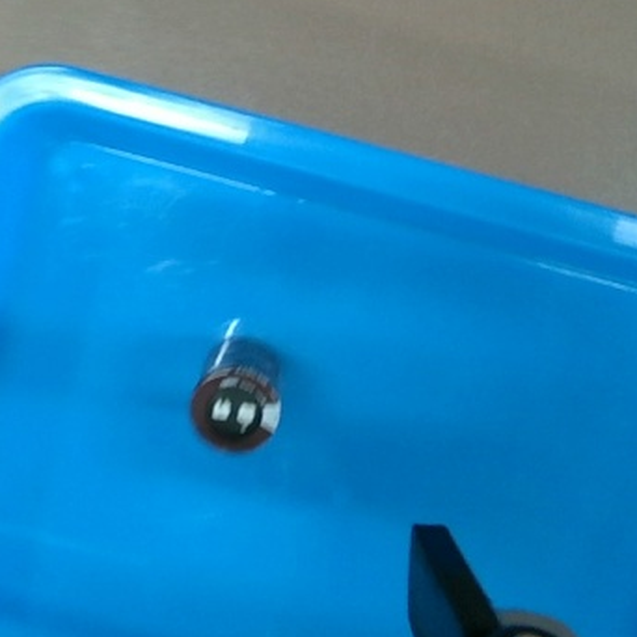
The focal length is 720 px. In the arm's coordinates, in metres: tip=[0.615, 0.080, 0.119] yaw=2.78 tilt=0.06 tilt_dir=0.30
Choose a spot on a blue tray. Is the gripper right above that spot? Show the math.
Blue tray: at (535, 397)
Going straight down, the gripper lands at: (224, 446)
Gap right in the image: about 0.119 m
Gap up in the image: about 0.004 m
Image right, in the arm's axes = (cos(yaw), sin(yaw)) = (cos(2.78), sin(2.78)) = (-0.935, 0.354)
Image up, in the arm's axes = (-sin(yaw), cos(yaw)) = (-0.354, -0.935)
Move = gap right * image right + gap up * image up = 0.119 * (-0.935, 0.354) + 0.004 * (-0.354, -0.935) = (-0.113, 0.038) m
Target = tip + move = (0.615, 0.080) + (-0.113, 0.038) = (0.502, 0.118) m
Distance to move = sqrt((-0.113)^2 + 0.038^2) = 0.119 m
Lined up (within 0.02 m)? 0.119 >= 0.02, so no
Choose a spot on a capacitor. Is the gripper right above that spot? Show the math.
Capacitor: at (237, 397)
Going straight down, the gripper lands at: (224, 446)
Gap right in the image: about 0.005 m
Gap up in the image: about 0.017 m
Image right, in the arm's axes = (cos(yaw), sin(yaw)) = (cos(2.78), sin(2.78)) = (-0.935, 0.354)
Image up, in the arm's axes = (-sin(yaw), cos(yaw)) = (-0.354, -0.935)
Move = gap right * image right + gap up * image up = 0.005 * (-0.935, 0.354) + 0.017 * (-0.354, -0.935) = (-0.011, -0.014) m
Target = tip + move = (0.615, 0.080) + (-0.011, -0.014) = (0.604, 0.066) m
Distance to move = sqrt((-0.011)^2 + (-0.014)^2) = 0.018 m
Lined up (within 0.02 m)? 0.018 < 0.02, so yes
